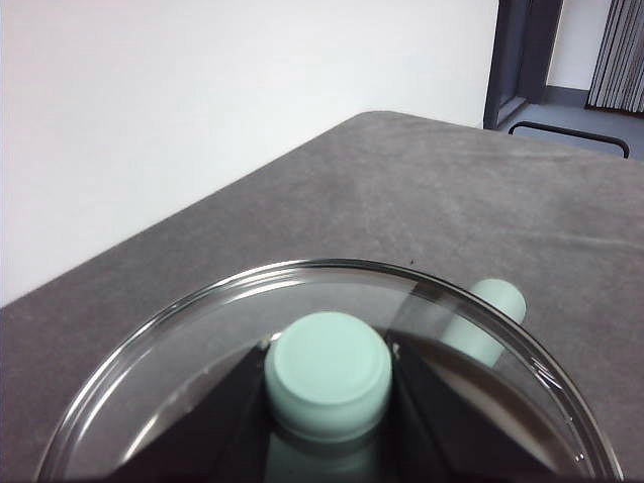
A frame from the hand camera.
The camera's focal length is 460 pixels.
> Find the depth of point x=239, y=205.
22.8 inches
> Of the two, point x=455, y=204 and point x=230, y=299, which one is farther back?
point x=455, y=204
> closer to camera: point x=173, y=126 or point x=32, y=358?
point x=32, y=358
> Who's closer to the camera, point x=123, y=342 or point x=470, y=97?
point x=123, y=342
> Estimate how far point x=173, y=126 lies from point x=470, y=97 in the physical scene.
36.3 inches
